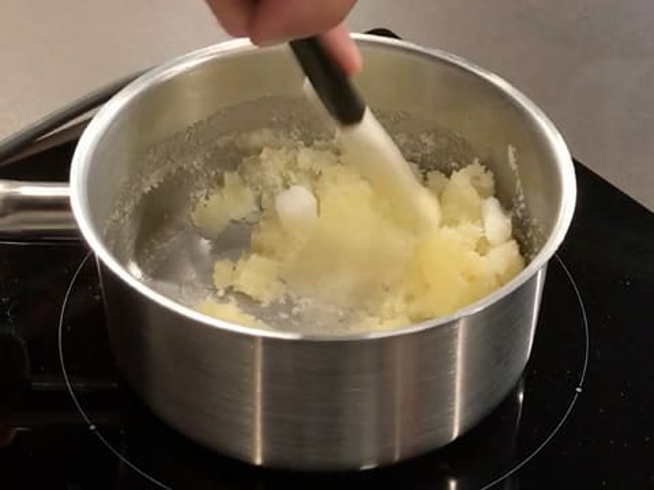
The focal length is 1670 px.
straight-line distance the black spatula handle at (329, 80) to the spatula at (365, 136):
4.3 cm
the spatula at (365, 136) camera depth:
62.7 cm
